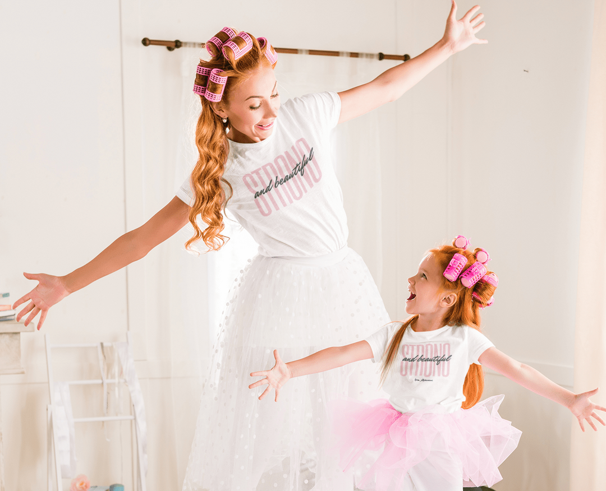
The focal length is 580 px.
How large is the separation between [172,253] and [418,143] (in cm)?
138

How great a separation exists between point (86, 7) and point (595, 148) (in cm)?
223

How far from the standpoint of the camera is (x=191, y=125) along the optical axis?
1.42 meters

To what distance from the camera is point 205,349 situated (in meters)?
2.68

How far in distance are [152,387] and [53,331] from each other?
0.52m

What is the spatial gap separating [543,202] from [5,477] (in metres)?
2.63

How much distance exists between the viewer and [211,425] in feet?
4.55

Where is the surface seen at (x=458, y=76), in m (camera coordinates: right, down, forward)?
(0.81, -0.88, 3.01)

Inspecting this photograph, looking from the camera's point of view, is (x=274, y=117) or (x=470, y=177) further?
(x=470, y=177)

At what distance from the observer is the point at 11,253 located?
101 inches

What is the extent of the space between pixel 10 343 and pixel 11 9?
4.93ft

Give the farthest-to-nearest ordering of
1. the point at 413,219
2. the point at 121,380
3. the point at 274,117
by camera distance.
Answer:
the point at 413,219, the point at 121,380, the point at 274,117

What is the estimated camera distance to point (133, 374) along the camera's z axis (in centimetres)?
254

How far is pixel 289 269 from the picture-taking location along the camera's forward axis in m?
1.36

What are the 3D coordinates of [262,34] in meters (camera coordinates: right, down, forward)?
(-0.20, -1.02, 2.79)

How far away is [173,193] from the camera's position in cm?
268

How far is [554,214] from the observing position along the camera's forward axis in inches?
93.2

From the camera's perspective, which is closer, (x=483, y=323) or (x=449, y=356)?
(x=449, y=356)

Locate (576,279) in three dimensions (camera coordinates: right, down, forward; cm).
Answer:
(108, 13, 227)

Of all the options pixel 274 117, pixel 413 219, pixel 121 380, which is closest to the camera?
pixel 274 117

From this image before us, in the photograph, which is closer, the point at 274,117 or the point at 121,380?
the point at 274,117

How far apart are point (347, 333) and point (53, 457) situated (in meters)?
1.68

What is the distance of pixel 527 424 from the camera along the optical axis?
248cm
